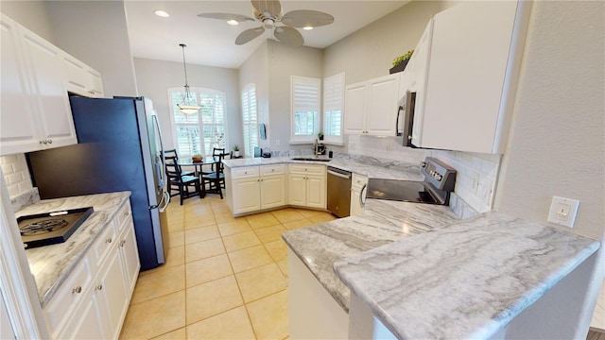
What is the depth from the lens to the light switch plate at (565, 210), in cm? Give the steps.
Opposite edges: (566, 197), (560, 225)
Real size parallel to the image plane: about 10.7 cm
Apparent size = sqrt((566 - 560)^2 + (225 - 197)^2) = 29 px
Focal length: about 220 px
Depth = focal length * real size / apparent size = 220 * 10.7 / 29 = 81.2 cm
